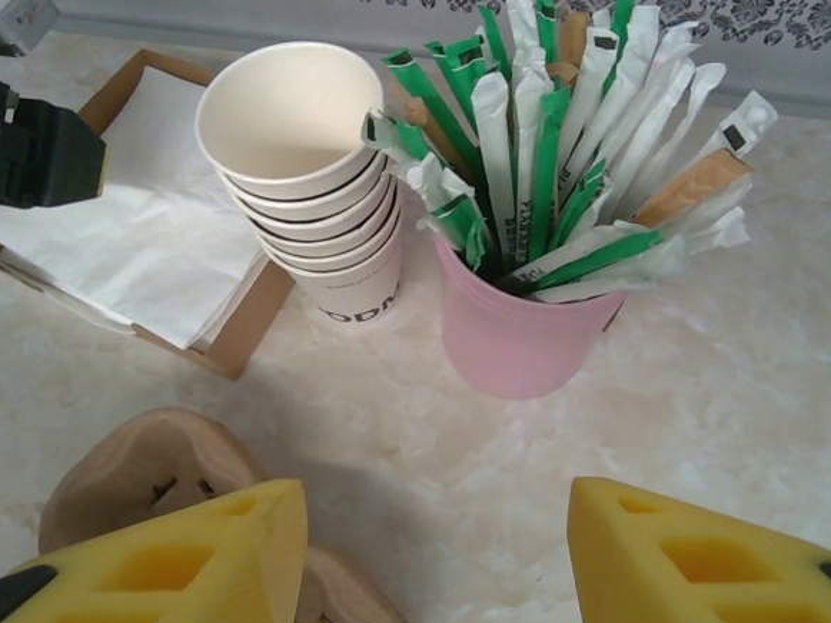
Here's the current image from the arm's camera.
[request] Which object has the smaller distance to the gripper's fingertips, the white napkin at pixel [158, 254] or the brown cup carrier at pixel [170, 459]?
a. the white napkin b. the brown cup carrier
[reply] b
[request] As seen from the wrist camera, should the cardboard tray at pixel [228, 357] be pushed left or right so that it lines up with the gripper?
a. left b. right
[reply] b
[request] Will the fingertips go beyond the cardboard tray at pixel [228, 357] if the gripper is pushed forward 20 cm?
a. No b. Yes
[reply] a
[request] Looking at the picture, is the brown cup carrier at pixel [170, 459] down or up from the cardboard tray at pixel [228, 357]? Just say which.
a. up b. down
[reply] b
